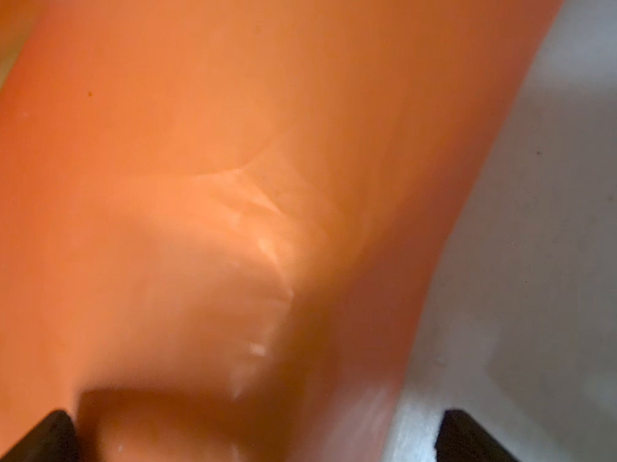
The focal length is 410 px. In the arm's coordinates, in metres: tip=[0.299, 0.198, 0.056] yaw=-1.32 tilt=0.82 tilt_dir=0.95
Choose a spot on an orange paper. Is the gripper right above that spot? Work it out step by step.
Orange paper: pixel (251, 109)
Spot straight below the gripper: (341, 378)
Gap right in the picture ≈ 0.020 m, after correcting for the viewing angle (in raw pixels, the point is left of the landing spot)
Gap up in the picture ≈ 0.061 m
Picture right, in the arm's axes = (cos(yaw), sin(yaw)) = (cos(-1.32), sin(-1.32)) = (0.248, -0.969)
Picture up, in the arm's axes = (-sin(yaw), cos(yaw)) = (0.969, 0.248)
Move = gap right × picture right + gap up × picture up = 0.020 × (0.248, -0.969) + 0.061 × (0.969, 0.248) = (0.064, -0.004) m
Goal = tip + move = (0.299, 0.198) + (0.064, -0.004) = (0.363, 0.194) m
Length of the move = √(0.064² + (-0.004)²) = 0.064 m
Lined up (within 0.02 m)? 0.064 ≥ 0.02, so no
